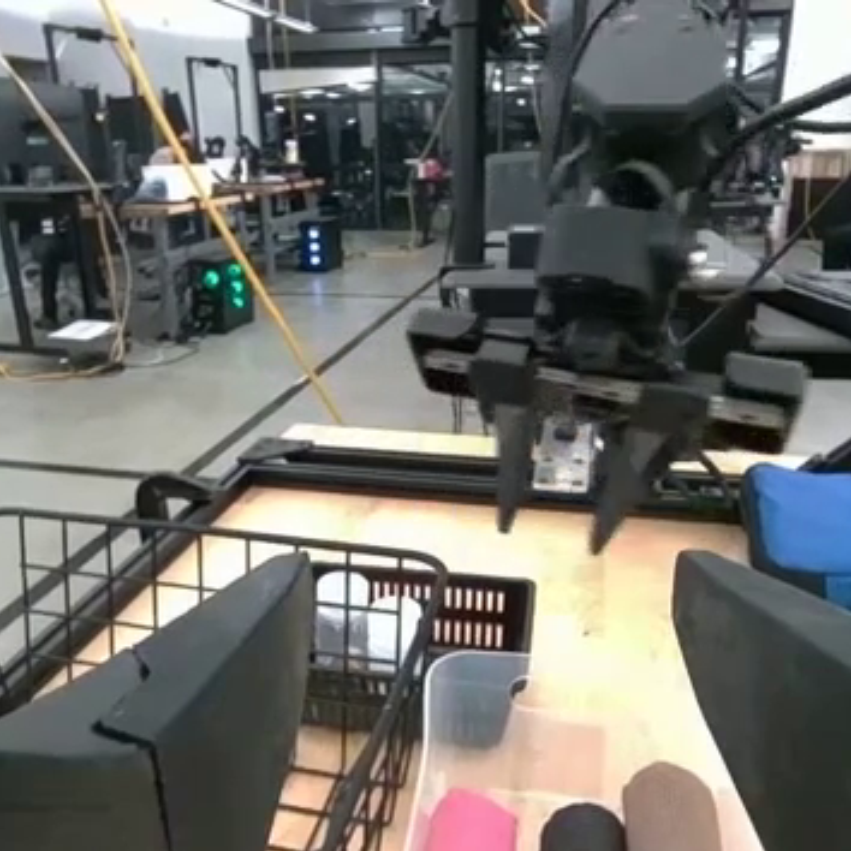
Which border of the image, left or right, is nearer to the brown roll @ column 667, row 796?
right
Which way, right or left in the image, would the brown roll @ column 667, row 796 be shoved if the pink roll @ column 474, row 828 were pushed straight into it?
right
